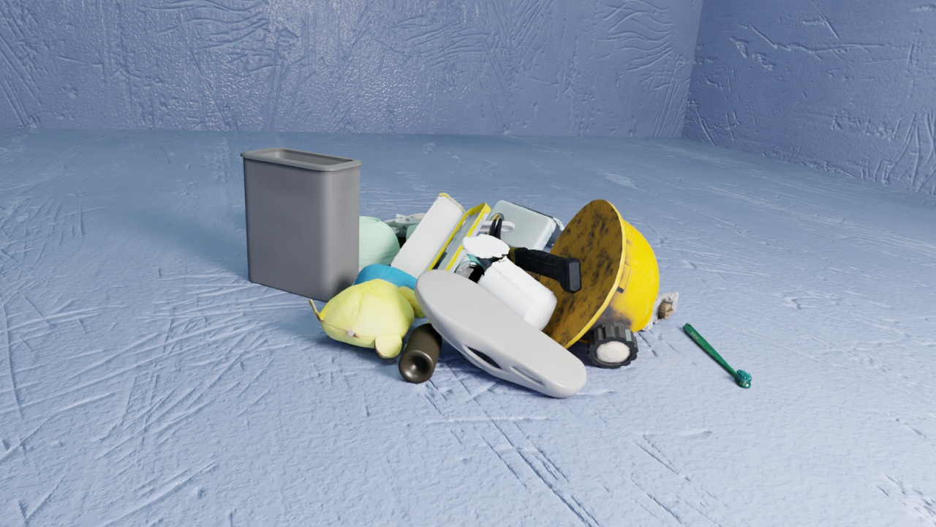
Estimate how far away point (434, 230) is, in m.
1.173
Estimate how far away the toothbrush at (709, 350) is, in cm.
96.4
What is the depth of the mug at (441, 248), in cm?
130.9
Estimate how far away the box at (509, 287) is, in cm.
97.0
